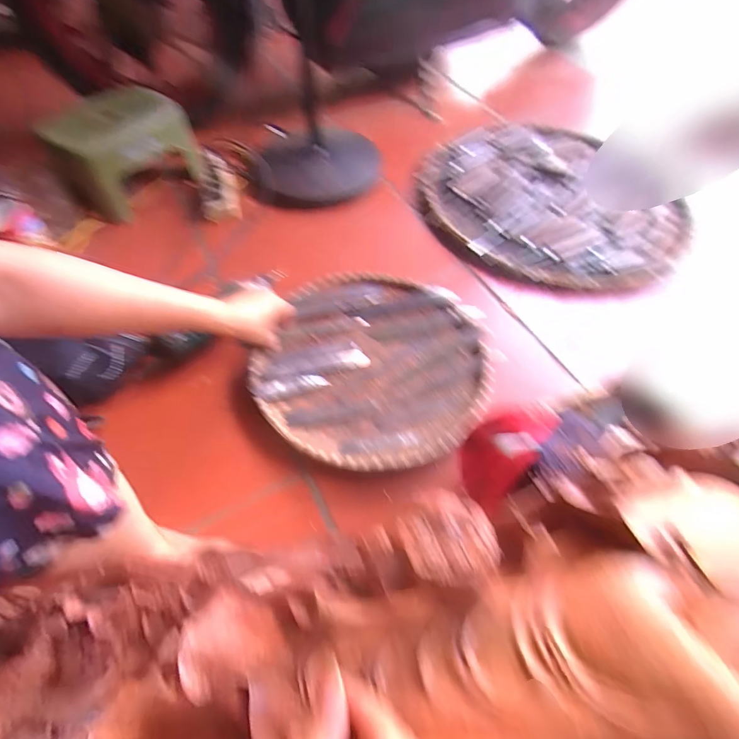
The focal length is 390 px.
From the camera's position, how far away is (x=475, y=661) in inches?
7.49

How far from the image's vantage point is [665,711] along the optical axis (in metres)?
0.157

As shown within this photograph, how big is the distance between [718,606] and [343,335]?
50.9cm

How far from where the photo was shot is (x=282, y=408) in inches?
21.19

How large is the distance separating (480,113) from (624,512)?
98.7cm

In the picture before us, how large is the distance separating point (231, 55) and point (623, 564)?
1.115 meters

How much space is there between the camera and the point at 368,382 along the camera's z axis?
1.885 feet

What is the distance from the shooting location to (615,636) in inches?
6.98

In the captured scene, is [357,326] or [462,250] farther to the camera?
[462,250]

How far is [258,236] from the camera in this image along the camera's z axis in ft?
2.478

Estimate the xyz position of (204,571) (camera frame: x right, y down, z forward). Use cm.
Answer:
(-7.8, 9.6, 18.5)

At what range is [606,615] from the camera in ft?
0.603

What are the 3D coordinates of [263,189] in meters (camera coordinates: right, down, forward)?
(-0.215, -0.364, 0.787)

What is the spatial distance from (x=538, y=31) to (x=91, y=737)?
4.658 feet

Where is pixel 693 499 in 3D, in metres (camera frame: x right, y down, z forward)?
(0.187, 0.075, 0.224)

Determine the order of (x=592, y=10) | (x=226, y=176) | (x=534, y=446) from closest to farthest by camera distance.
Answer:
(x=534, y=446) → (x=226, y=176) → (x=592, y=10)

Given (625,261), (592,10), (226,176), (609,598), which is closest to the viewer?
(609,598)

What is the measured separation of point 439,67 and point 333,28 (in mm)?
328

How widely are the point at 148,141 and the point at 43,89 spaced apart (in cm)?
71.8

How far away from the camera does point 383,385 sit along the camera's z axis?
1.873 ft

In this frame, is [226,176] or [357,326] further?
[226,176]

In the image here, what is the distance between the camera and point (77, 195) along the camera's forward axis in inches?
27.37

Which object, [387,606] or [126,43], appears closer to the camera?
[387,606]
